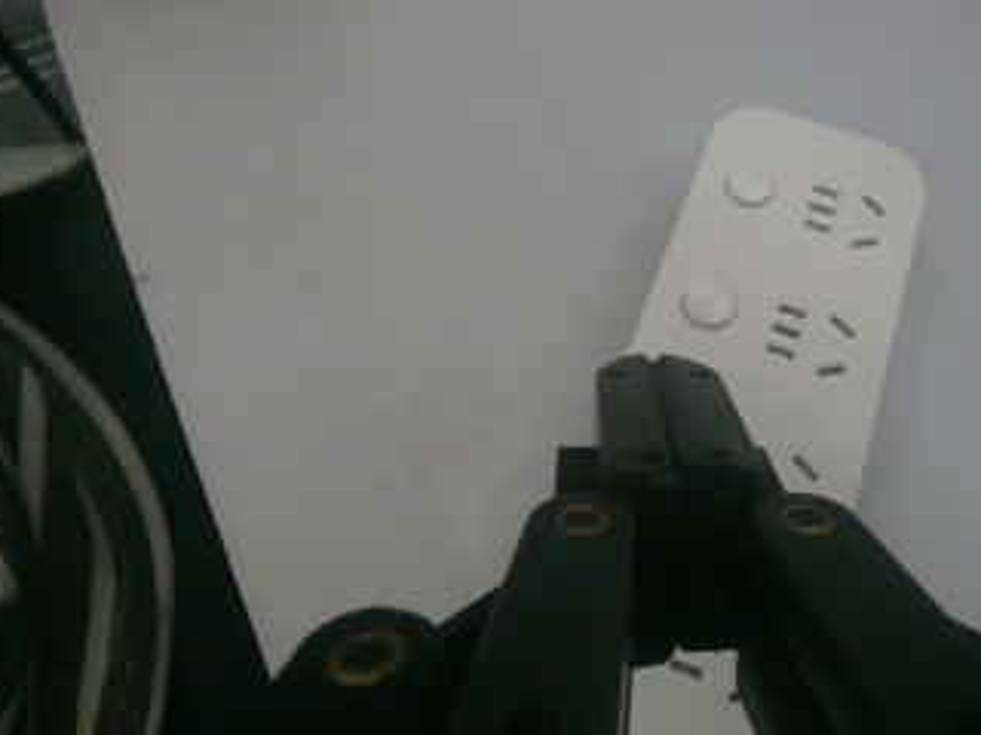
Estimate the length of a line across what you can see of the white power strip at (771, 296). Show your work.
True size ≈ 6.6 cm
Edges: (663, 266), (893, 330)
Size in the image = √((893 - 663)² + (330 - 266)²) = 239 px
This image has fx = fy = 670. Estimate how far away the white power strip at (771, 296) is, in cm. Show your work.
Depth = focal length × true size / size in the image = 670 × 6.6 / 239 = 18.5 cm
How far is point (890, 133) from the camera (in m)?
0.249
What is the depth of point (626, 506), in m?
0.071
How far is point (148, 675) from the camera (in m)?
0.227
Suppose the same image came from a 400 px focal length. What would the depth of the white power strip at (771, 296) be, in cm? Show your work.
Depth = focal length × true size / size in the image = 400 × 6.6 / 239 = 11.0 cm
